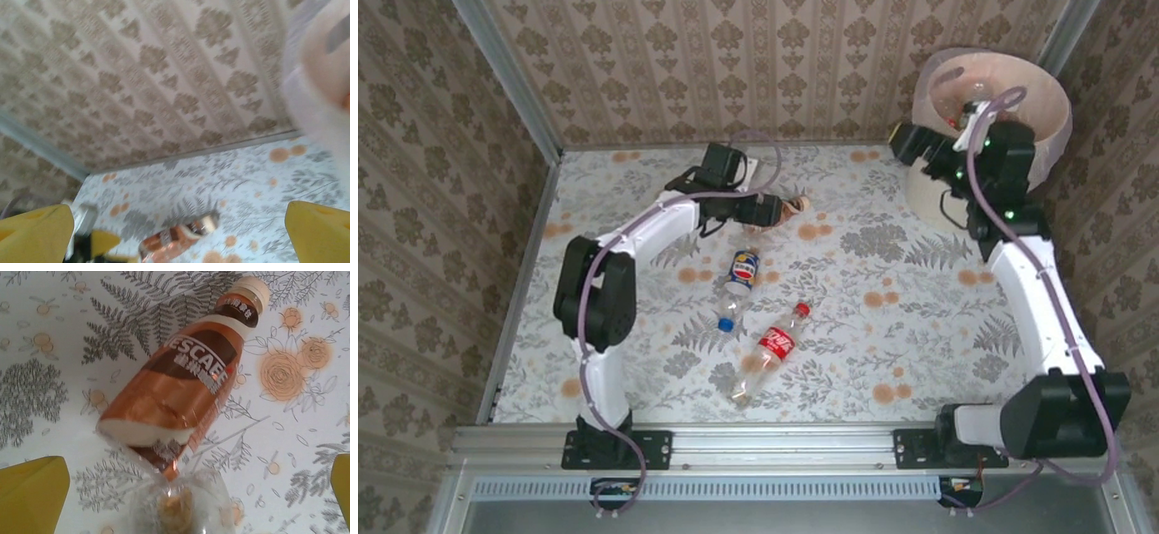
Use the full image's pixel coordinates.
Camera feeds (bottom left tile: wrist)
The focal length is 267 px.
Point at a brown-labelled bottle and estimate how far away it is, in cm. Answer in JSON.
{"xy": [193, 386], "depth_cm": 15.2}
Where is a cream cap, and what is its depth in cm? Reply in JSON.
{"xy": [254, 289], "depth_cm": 20.6}
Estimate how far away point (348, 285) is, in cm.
26.9
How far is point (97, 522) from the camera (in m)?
0.18
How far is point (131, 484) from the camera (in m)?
0.19
